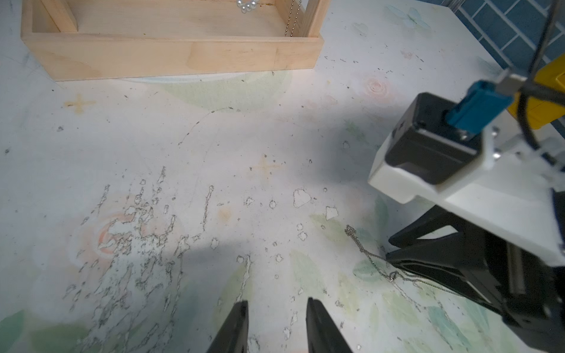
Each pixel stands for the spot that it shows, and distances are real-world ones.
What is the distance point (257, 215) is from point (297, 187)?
0.169 ft

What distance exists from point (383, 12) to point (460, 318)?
1.765ft

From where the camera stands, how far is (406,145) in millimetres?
92

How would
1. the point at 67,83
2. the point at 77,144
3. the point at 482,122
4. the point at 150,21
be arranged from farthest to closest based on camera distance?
the point at 150,21 > the point at 67,83 > the point at 77,144 > the point at 482,122

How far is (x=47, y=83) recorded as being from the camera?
0.19m

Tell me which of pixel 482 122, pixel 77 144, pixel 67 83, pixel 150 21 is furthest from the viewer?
pixel 150 21

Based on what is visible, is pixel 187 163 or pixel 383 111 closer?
pixel 187 163

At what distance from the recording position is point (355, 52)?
35.9 cm

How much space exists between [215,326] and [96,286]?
0.09 m

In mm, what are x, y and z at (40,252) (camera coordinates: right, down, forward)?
(-168, 49, 130)

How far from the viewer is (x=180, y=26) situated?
0.27m

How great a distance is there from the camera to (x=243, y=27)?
30.1 cm

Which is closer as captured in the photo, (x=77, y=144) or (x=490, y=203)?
(x=490, y=203)

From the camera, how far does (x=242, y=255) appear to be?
0.17 metres

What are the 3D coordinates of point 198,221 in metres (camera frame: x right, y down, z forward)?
(-0.072, 0.037, 0.168)

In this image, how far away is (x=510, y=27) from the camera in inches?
20.54

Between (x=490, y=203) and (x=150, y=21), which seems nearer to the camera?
(x=490, y=203)

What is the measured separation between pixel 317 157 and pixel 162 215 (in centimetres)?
16.6

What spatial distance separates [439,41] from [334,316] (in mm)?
593

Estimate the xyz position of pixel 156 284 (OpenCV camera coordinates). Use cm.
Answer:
(-9.3, 7.5, 14.0)

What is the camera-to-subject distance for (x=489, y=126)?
90 mm

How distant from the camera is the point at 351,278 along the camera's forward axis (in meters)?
0.18

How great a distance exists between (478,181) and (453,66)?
0.49m
